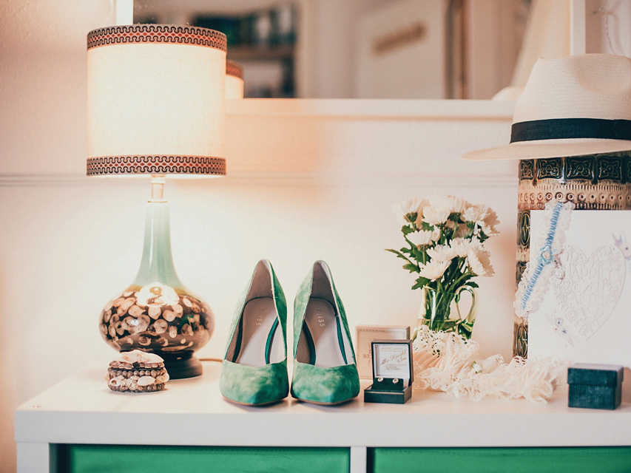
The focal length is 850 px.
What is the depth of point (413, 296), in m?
1.209
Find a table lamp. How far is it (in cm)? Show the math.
Pixel: (157, 143)
Opposite edges: (154, 24), (172, 376)
Size in pixels = sqrt((172 - 154)**2 + (376 - 24)**2) = 352 px
True size ~ 41.6 cm
Depth = focal length * true size / size in pixels = 850 * 41.6 / 352 = 100.5 cm
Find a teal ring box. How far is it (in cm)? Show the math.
Pixel: (390, 372)
Opposite edges: (387, 403), (394, 340)
Size in pixels = sqrt((394 - 387)**2 + (403 - 340)**2) = 63 px
True size ~ 7.0 cm
Depth = focal length * true size / size in pixels = 850 * 7.0 / 63 = 94.4 cm
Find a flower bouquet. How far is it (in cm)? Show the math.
Pixel: (446, 255)
Opposite edges: (443, 196), (450, 330)
Size in pixels = sqrt((450 - 443)**2 + (330 - 196)**2) = 134 px
True size ~ 16.3 cm
Depth = focal length * true size / size in pixels = 850 * 16.3 / 134 = 103.4 cm
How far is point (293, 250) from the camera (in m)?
1.210
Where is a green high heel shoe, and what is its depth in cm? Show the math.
Pixel: (322, 344)
Opposite edges: (316, 262), (329, 404)
Size in pixels = sqrt((329 - 316)**2 + (404 - 262)**2) = 143 px
True size ~ 16.4 cm
Depth = focal length * true size / size in pixels = 850 * 16.4 / 143 = 97.5 cm
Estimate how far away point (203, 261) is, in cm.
121.1
